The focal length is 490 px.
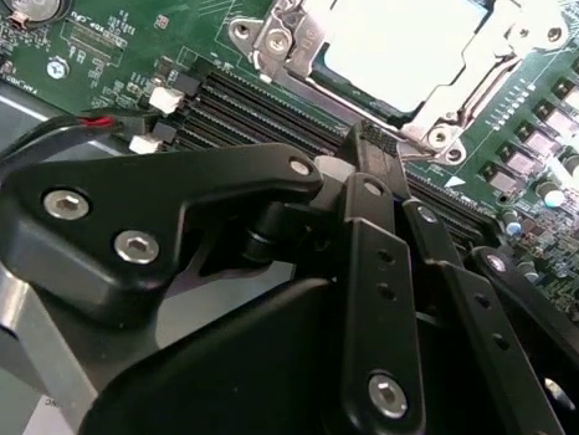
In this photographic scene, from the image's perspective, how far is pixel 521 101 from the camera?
0.17m

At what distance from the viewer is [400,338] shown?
0.08 m

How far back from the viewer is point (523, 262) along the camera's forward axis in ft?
0.72

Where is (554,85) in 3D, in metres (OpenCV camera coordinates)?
(0.097, -0.048, 0.171)

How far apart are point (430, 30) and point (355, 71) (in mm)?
28

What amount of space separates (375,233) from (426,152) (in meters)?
0.10

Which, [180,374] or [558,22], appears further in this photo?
[558,22]

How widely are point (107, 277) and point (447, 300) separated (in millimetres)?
63

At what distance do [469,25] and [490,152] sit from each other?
5.5 centimetres

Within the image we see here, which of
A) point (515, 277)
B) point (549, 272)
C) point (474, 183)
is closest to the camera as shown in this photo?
point (515, 277)

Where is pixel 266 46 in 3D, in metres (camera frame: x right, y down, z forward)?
(-0.008, -0.058, 0.166)

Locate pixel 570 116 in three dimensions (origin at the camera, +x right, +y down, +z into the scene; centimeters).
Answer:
(10.6, -3.8, 17.6)

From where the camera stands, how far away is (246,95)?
180 millimetres

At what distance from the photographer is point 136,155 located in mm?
94

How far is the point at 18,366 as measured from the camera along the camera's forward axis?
0.09 metres

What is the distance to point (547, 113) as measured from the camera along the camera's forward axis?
17.3cm

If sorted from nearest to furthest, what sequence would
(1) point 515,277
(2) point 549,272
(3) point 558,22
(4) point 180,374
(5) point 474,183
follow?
(4) point 180,374 < (1) point 515,277 < (3) point 558,22 < (5) point 474,183 < (2) point 549,272

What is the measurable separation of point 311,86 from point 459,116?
5.6 centimetres

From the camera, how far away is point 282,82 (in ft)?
0.57

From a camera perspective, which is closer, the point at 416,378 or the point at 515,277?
the point at 416,378

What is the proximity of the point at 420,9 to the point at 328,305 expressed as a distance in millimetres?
111

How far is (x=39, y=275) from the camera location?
74mm

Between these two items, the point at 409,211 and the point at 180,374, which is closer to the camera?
the point at 180,374
